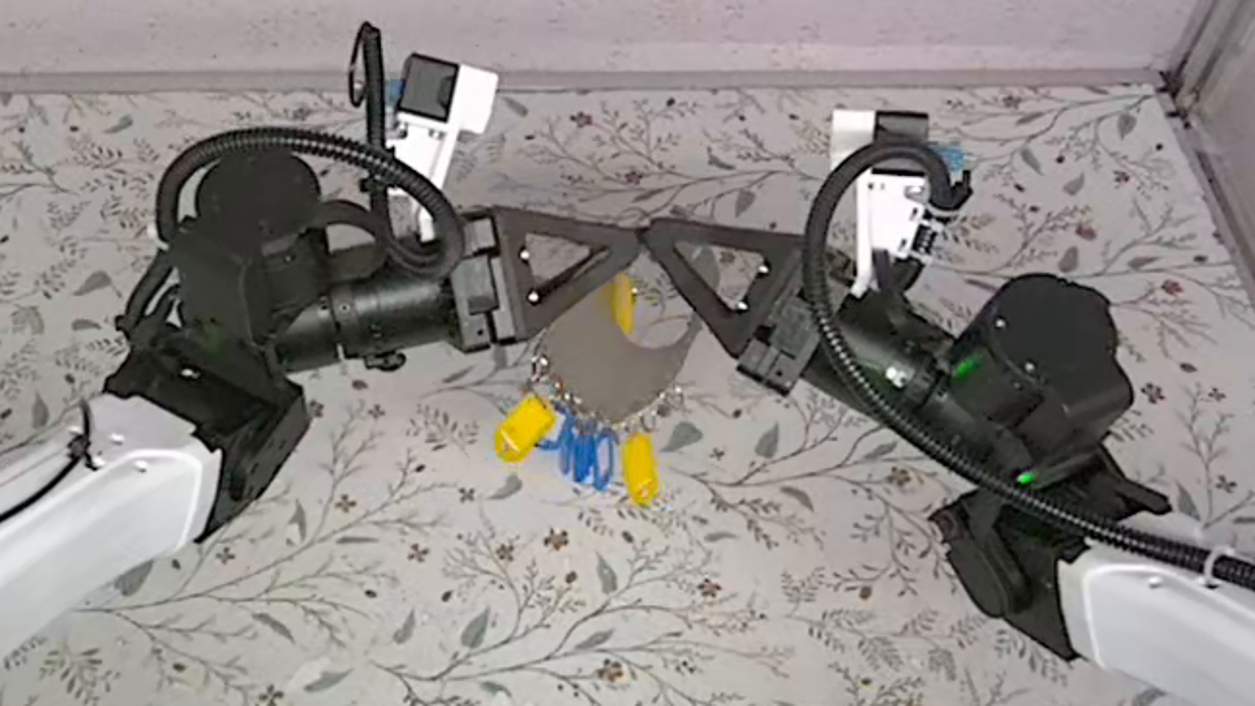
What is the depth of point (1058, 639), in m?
0.634
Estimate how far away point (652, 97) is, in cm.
123.5
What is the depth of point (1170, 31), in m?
1.249
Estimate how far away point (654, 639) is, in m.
0.926
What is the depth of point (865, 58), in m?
1.279
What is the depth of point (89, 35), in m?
1.242
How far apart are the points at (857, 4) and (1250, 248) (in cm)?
37.9
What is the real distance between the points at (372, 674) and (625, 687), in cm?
16.0
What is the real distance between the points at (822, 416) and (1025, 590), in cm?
38.8
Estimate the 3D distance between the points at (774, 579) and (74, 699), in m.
0.457
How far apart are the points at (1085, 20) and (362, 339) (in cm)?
83.8
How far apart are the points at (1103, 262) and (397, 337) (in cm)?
68.0
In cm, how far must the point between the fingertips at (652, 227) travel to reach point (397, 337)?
14.8
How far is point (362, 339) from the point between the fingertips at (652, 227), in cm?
16.4
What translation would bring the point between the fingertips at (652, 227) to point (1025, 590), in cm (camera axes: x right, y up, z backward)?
15.3, -16.2, 10.2
